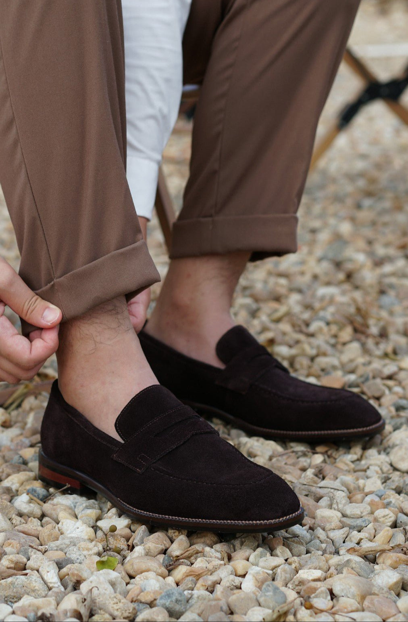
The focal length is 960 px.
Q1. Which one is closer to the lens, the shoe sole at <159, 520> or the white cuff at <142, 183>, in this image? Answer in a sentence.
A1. It looks like the shoe sole is nearer.

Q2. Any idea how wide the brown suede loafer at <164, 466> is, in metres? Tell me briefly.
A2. About 0.119 m.

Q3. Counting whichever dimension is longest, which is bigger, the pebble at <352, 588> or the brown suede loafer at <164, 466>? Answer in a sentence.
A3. The brown suede loafer is the bigger object.

